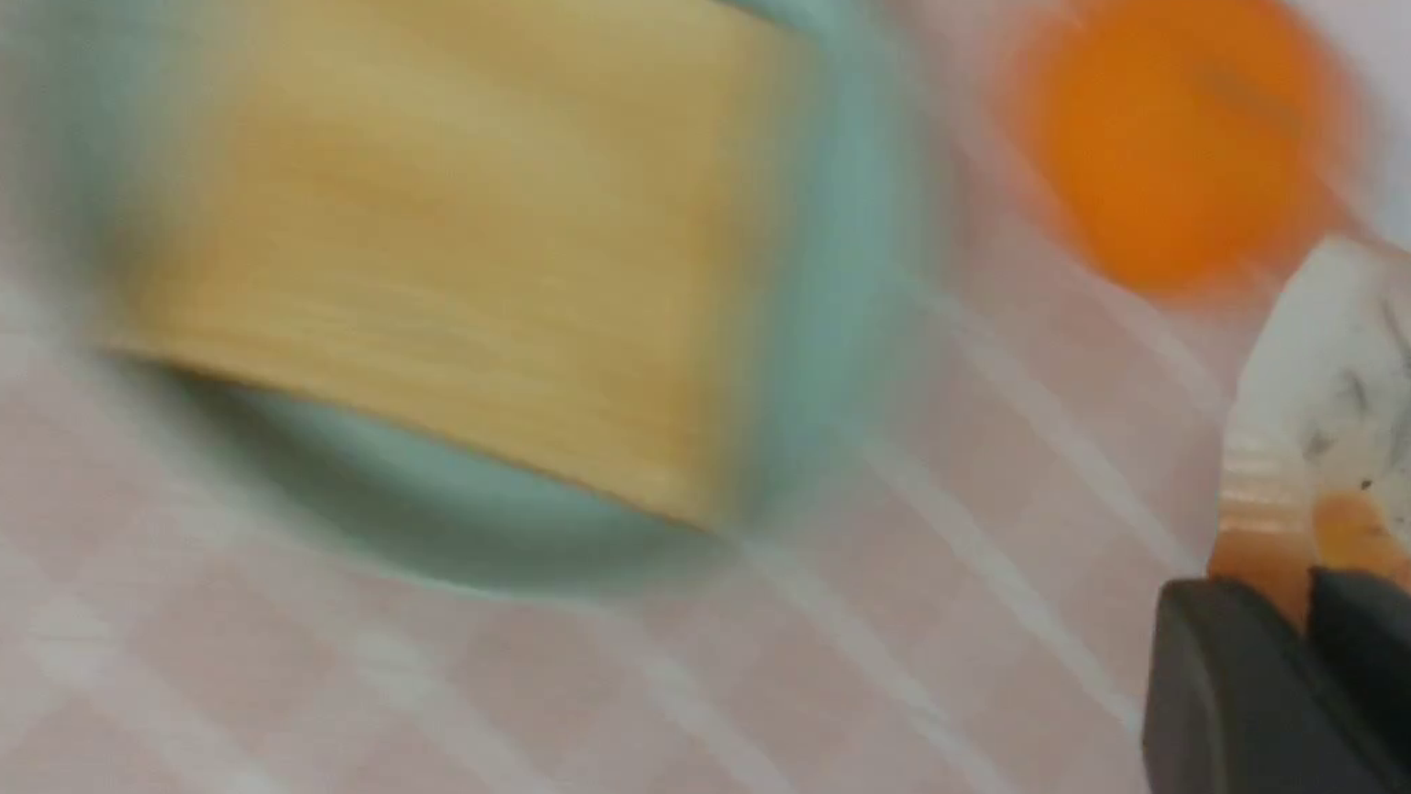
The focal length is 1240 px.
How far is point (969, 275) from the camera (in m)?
0.32
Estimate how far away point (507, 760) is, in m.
0.28
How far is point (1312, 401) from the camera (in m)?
0.13
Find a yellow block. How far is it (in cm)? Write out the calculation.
Location: (456, 256)
Edges: (212, 91), (767, 261)
Size in pixels = √((767 − 212)² + (261 − 91)²) = 580 px
Actual size ≈ 12.6 cm
Distance from the camera = focal length × actual size ÷ size in pixels = 1240 × 12.6 ÷ 580 = 26.9 cm
